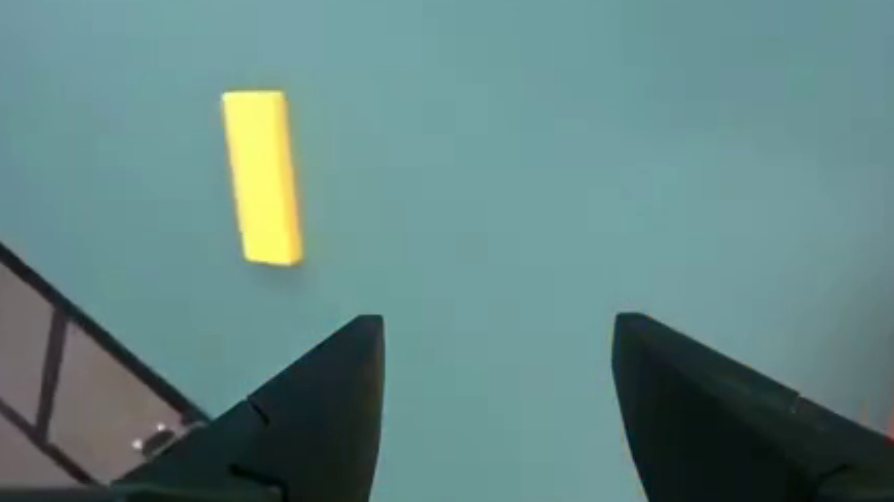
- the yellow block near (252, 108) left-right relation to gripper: left
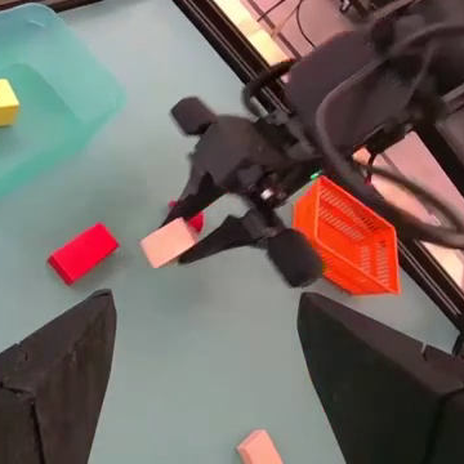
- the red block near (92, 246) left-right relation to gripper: left
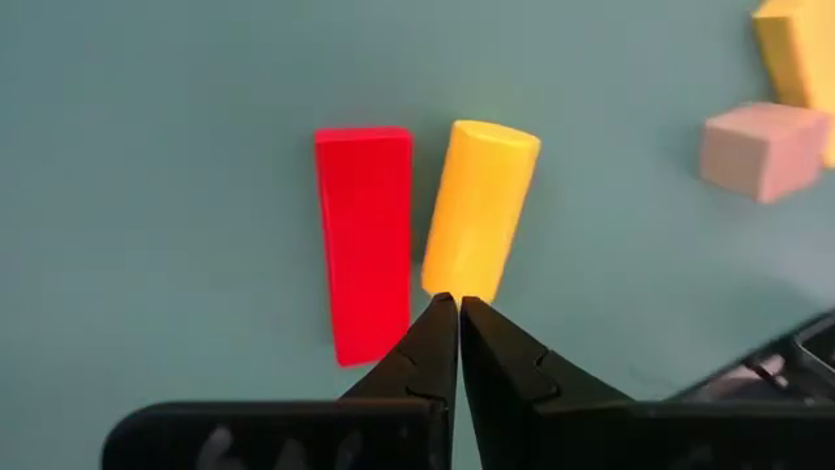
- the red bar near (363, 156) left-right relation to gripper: left
